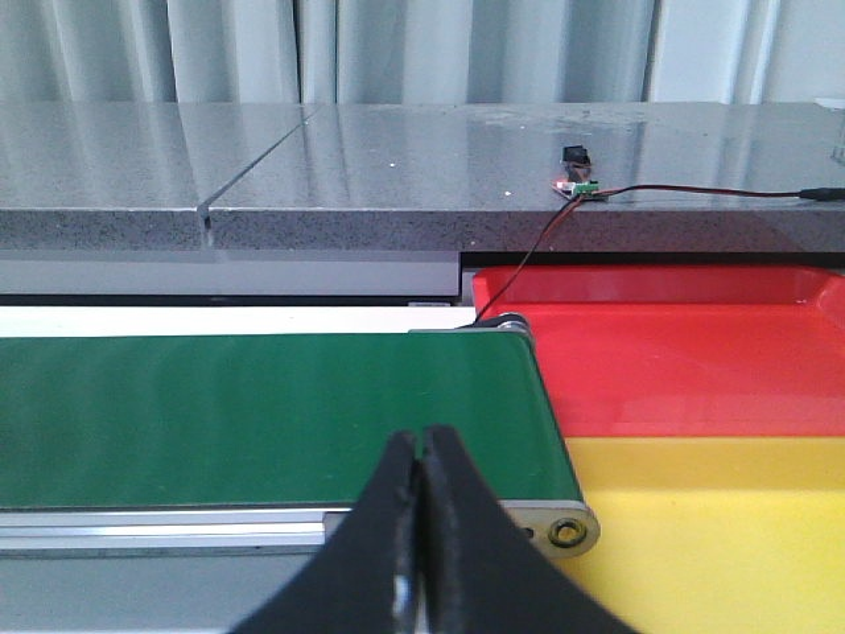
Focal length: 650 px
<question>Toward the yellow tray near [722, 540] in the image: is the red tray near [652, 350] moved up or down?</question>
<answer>Down</answer>
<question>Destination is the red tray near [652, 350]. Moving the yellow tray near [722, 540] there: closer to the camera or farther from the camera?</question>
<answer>Farther</answer>
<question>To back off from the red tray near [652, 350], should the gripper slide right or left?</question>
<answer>Left</answer>
